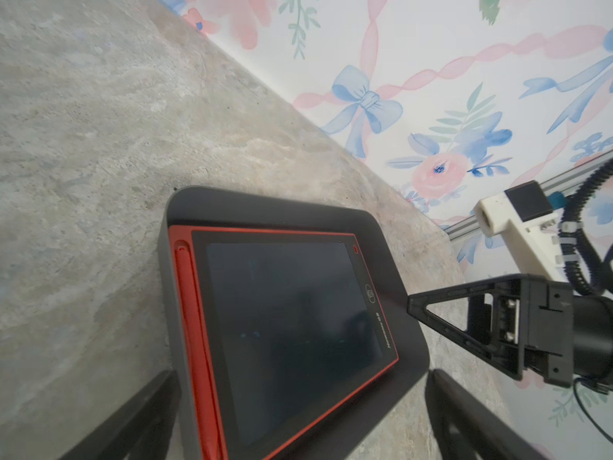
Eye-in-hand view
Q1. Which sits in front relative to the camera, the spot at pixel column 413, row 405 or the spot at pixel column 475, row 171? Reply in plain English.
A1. The spot at pixel column 413, row 405 sits closer.

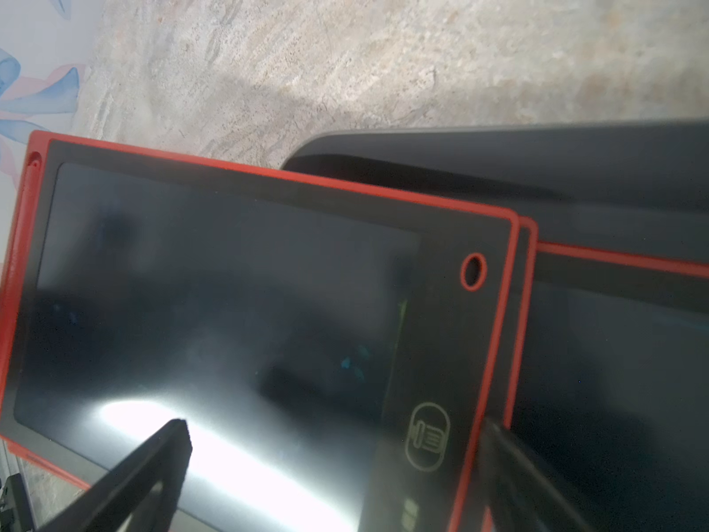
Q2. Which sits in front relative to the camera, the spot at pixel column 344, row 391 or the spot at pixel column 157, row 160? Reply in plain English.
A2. The spot at pixel column 344, row 391 sits closer.

